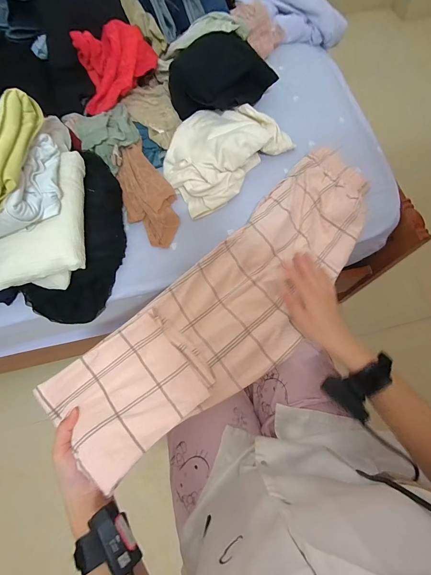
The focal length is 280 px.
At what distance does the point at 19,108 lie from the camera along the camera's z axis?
1.265ft

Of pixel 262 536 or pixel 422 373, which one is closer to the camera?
pixel 262 536

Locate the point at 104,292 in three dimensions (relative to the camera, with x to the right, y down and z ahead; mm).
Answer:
(-203, 9, 514)

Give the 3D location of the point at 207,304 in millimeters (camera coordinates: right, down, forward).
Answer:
(-14, 30, 497)

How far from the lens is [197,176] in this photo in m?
0.544

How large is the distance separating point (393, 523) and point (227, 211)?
489 mm

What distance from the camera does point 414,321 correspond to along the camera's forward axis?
1077 millimetres

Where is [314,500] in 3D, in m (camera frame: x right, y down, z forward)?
(0.093, 0.200, 0.262)

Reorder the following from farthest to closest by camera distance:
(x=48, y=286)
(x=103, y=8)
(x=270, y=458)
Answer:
(x=103, y=8) → (x=48, y=286) → (x=270, y=458)

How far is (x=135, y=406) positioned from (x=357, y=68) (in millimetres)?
2154

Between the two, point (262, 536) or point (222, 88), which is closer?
point (262, 536)

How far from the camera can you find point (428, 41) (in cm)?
144.3

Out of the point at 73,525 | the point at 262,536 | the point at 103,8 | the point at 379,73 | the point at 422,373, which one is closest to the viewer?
the point at 262,536

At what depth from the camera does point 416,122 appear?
1.607m

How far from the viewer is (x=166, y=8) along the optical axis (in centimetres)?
55.2

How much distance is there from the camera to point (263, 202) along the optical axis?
1.749ft

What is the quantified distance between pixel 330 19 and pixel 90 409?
38.01 inches

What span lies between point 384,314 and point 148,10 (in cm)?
119.6

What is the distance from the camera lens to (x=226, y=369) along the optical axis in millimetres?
451

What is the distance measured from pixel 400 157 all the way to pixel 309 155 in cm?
169.3

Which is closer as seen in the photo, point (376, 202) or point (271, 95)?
point (376, 202)

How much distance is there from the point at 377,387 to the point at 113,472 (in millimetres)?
370

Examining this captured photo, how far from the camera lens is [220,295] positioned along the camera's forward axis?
1.645 feet
